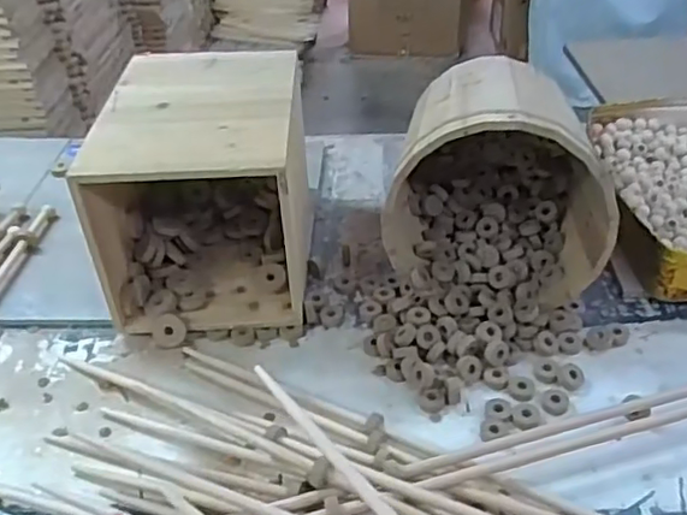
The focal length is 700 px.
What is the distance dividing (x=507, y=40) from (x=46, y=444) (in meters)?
2.27

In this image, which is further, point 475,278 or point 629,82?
point 629,82

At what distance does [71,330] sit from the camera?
0.78m

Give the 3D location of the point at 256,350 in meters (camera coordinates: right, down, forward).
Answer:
(-0.091, 0.098, 0.736)

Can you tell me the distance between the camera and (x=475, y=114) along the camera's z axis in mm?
648

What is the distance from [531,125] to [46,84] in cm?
90.1

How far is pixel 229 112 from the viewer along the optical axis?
2.329 feet

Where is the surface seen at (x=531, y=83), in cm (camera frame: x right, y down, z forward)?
(19.9, -18.4, 73.8)

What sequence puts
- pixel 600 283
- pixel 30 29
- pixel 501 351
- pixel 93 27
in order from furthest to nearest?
pixel 93 27, pixel 30 29, pixel 600 283, pixel 501 351

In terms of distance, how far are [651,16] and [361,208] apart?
63.89 inches

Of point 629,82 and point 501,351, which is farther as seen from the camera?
point 629,82

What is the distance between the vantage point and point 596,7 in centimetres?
209.3

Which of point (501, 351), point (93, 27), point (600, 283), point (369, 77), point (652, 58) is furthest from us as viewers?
point (369, 77)

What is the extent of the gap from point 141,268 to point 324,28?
215.1 centimetres

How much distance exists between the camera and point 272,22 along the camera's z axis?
250.7cm

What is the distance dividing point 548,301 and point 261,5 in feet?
6.90

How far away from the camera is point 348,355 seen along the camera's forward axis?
72.9cm

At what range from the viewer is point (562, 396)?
2.160 feet

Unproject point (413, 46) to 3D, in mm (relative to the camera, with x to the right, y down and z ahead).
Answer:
(260, -784, 2596)

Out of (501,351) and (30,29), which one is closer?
(501,351)

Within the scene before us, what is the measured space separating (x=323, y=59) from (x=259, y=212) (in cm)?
191.4

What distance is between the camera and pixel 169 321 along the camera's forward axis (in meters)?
0.74

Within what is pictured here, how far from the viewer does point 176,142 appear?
0.67 m
